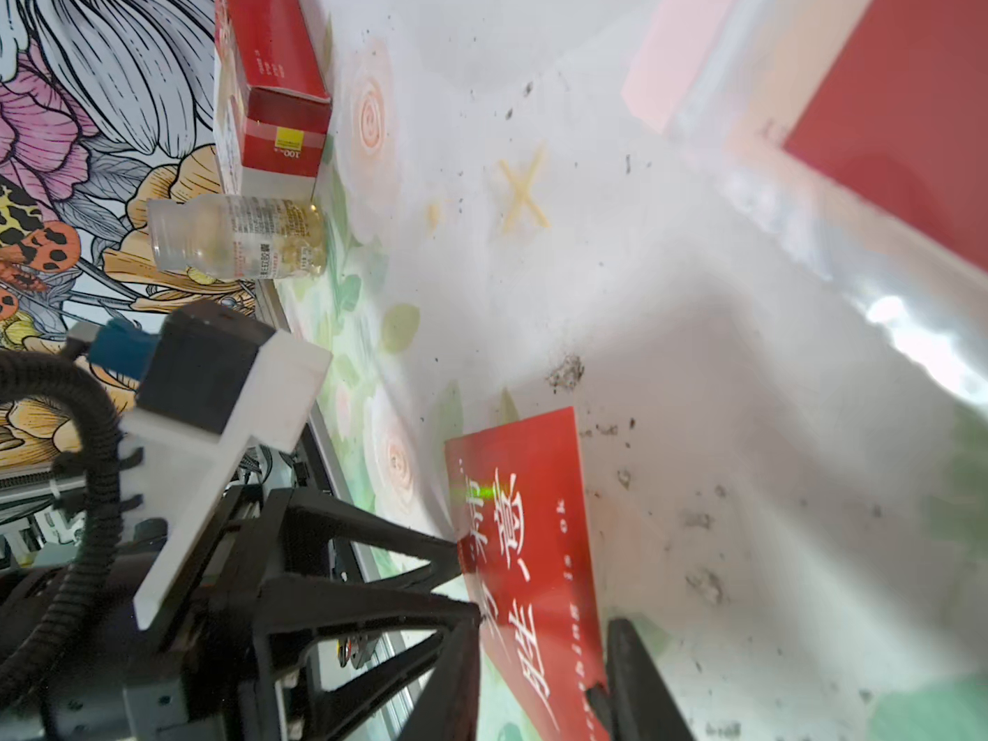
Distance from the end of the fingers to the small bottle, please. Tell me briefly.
Roughly 30.9cm.
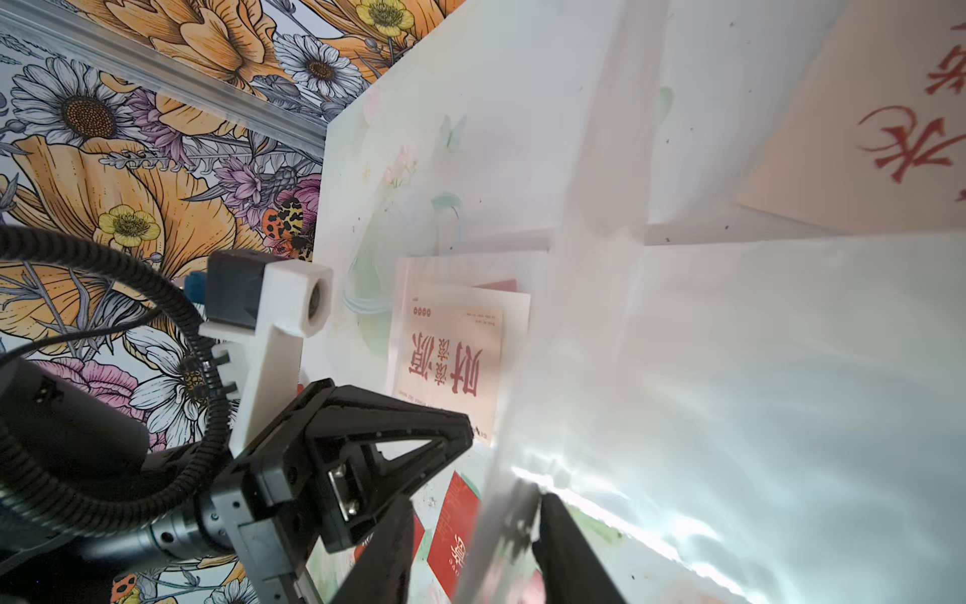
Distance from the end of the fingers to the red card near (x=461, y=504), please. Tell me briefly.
Roughly 21.8cm.
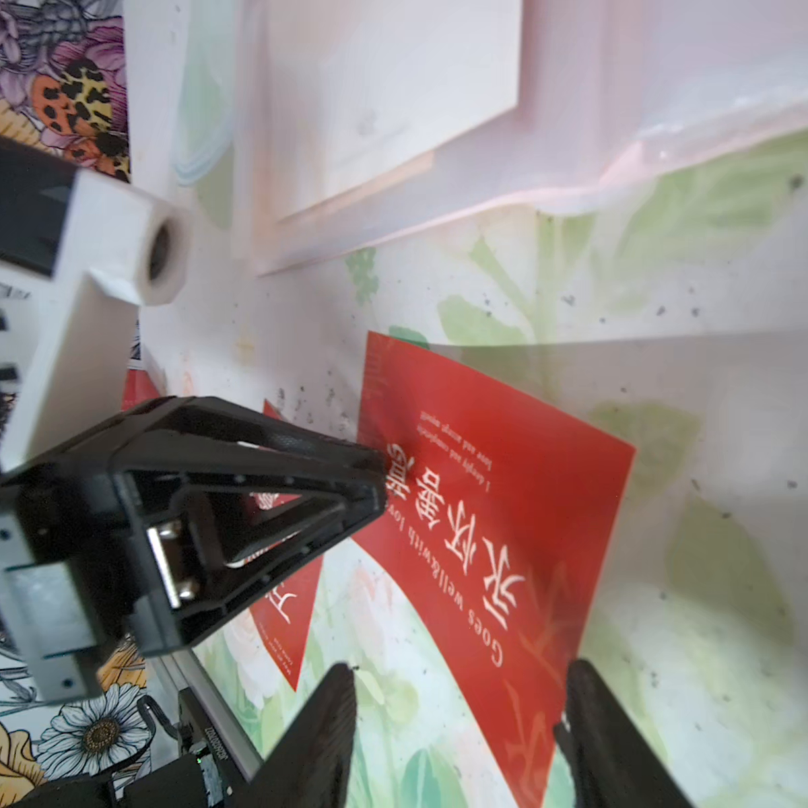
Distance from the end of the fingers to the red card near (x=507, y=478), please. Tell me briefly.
Roughly 6.5cm.
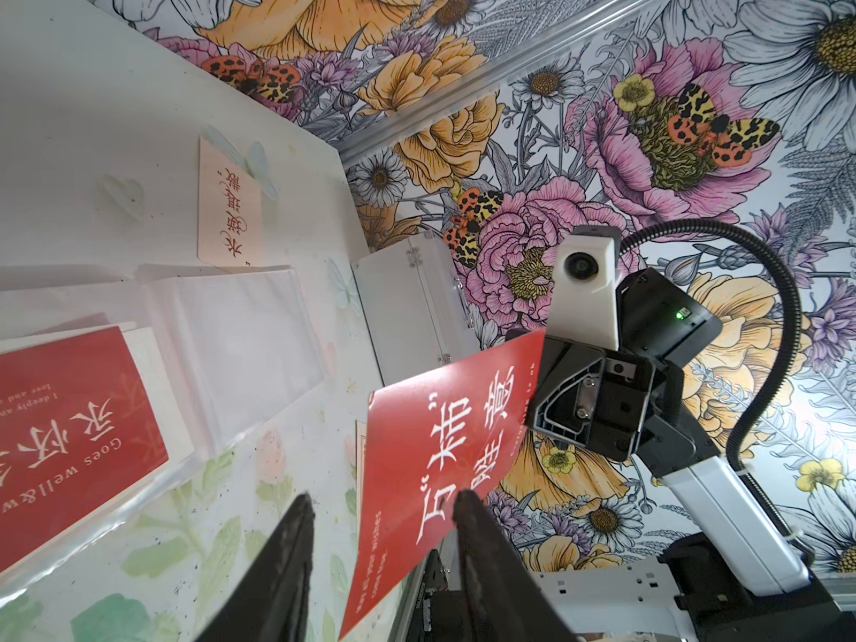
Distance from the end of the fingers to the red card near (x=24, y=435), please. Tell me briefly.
Roughly 20.9cm.
